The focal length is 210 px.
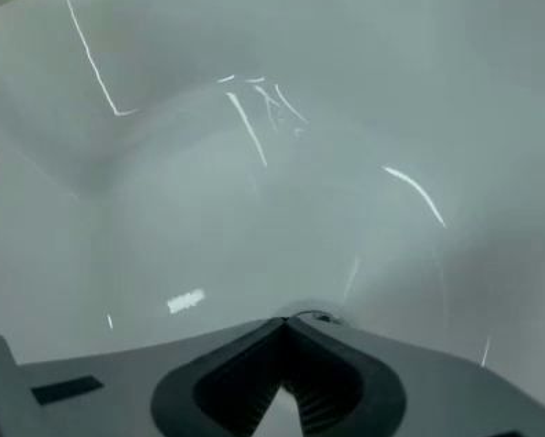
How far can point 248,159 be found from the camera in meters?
0.309

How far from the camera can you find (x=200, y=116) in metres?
0.391

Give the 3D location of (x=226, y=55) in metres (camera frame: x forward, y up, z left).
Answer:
(0.423, 0.392, 0.118)

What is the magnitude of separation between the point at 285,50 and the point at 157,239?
15.20 inches

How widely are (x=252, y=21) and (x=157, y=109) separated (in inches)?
11.84

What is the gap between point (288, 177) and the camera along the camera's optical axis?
0.279 metres

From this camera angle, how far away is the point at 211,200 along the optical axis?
287 millimetres

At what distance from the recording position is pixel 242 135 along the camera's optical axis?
1.102ft

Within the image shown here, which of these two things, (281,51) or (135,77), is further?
(135,77)

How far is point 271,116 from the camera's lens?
0.343 meters

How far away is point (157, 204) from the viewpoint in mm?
297

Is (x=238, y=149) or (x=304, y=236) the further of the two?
(x=238, y=149)

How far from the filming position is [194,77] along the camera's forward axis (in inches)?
18.72

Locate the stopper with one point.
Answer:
(319, 316)

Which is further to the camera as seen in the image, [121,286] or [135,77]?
[135,77]

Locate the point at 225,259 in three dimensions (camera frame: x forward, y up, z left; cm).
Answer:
(24.6, -5.0, 5.7)

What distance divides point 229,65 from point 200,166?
31.1cm

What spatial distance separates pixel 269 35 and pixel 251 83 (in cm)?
11.0
